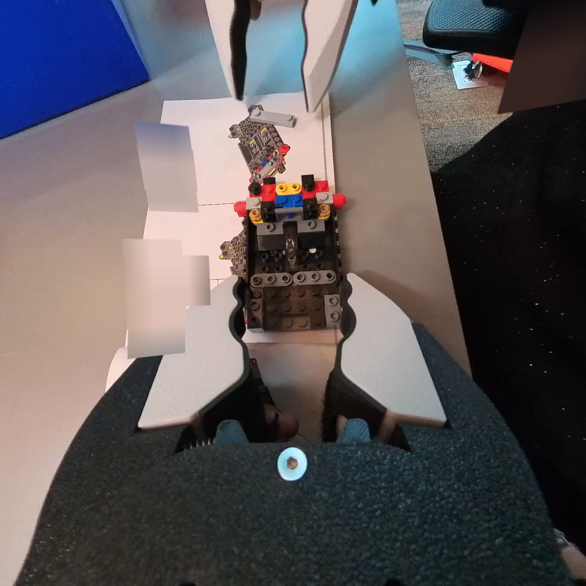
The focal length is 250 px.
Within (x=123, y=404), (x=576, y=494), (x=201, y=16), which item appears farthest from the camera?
(x=201, y=16)

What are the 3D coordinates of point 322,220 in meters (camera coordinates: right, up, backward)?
(0.017, 0.042, -0.142)

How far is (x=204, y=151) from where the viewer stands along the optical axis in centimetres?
18.1

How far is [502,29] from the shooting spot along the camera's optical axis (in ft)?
0.740

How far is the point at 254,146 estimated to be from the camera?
177 millimetres

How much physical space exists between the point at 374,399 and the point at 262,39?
28.7cm

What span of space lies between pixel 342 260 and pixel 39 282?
7.80 inches

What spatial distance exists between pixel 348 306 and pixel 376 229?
3.03 inches

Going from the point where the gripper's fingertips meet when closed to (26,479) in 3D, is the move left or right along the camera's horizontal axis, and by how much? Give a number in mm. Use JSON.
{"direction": "left", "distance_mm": 141}

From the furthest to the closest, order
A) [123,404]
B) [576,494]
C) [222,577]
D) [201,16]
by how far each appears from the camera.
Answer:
[201,16], [576,494], [123,404], [222,577]

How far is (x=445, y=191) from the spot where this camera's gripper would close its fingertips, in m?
0.135

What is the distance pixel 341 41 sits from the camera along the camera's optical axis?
0.140 metres

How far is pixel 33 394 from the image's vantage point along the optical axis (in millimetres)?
142

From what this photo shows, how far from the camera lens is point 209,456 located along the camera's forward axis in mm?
51

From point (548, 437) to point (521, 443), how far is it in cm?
1.3

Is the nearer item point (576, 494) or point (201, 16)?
point (576, 494)

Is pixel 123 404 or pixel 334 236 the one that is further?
pixel 334 236

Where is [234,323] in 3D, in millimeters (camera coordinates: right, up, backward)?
(-23, -12, -94)

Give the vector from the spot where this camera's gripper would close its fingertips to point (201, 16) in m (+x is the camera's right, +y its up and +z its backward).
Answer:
(-0.083, 0.243, -0.079)

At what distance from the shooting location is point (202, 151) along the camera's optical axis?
181 mm

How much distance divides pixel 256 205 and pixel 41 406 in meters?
0.168

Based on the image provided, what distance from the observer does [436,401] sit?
0.065 metres

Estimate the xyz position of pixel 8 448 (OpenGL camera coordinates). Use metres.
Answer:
(-0.156, -0.086, -0.135)

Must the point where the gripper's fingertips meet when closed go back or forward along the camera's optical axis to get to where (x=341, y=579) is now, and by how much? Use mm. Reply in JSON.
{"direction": "back", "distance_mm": 108}

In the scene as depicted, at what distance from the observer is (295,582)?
3.7 centimetres

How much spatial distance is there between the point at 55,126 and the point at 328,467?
0.303 meters

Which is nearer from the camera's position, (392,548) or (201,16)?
(392,548)
